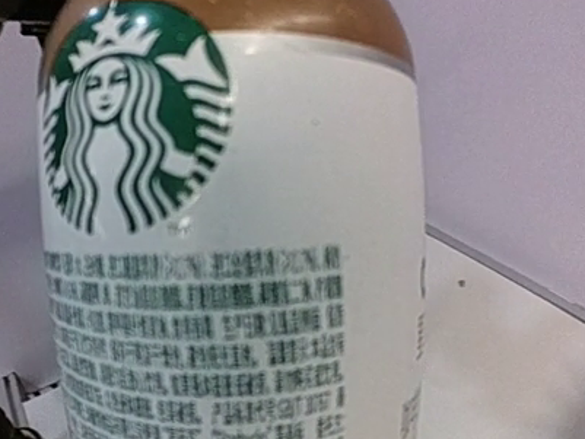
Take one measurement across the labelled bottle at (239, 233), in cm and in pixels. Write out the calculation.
True size ≈ 4.4 cm
Opposite edges: (43, 235), (423, 232)
Size in pixels = √((423 - 43)² + (235 - 232)²) = 380 px
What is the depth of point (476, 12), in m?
0.599
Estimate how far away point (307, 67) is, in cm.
4.6
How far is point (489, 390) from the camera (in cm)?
53.4
